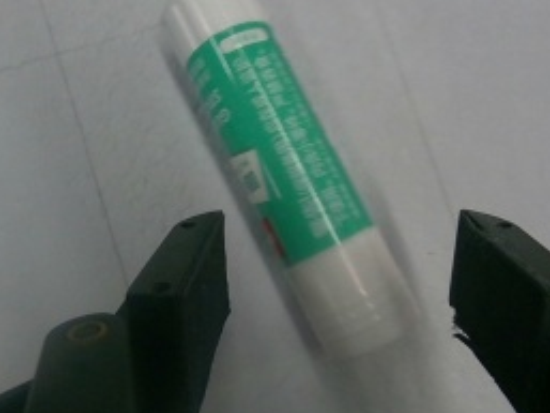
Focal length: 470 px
Operator: What's the straight distance from the point at (431,142) over to the point at (341,99) in inches? Answer in JSON.
Robot: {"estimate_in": 1}
Operator: Can you tell how far the point at (341,99) is from the camera in inches? Answer in JSON.
Robot: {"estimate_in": 5}
Operator: Order the point at (399,125) and the point at (294,202) by distance to the camera: which is closest? Answer in JSON.
Robot: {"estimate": "point at (294,202)"}
Operator: At what distance from the camera does the point at (431,142) appear in inches? Answer in JSON.
Robot: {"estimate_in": 5}
